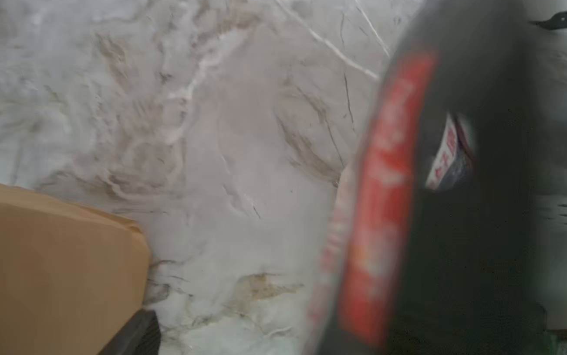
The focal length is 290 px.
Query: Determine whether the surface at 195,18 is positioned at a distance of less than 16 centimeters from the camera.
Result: No.
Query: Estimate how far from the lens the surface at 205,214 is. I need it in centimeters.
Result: 26.6 centimeters.
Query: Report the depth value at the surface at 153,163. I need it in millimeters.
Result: 271 millimeters.
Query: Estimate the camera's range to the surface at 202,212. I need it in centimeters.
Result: 26.6 centimeters.
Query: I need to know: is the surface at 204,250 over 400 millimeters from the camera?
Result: No.
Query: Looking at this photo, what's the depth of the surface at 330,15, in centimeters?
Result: 31.5 centimeters.
